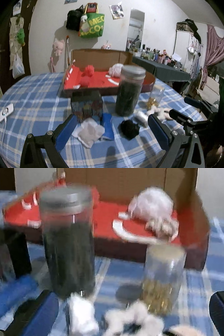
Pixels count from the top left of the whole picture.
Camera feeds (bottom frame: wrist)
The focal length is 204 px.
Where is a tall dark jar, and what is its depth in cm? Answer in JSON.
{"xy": [68, 241], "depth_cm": 19.4}
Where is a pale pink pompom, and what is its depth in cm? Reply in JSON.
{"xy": [151, 205], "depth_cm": 42.1}
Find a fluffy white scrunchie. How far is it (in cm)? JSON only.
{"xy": [131, 328], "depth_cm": 19.6}
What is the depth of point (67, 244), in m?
0.194
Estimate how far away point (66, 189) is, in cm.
20.2
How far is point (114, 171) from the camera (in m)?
0.508
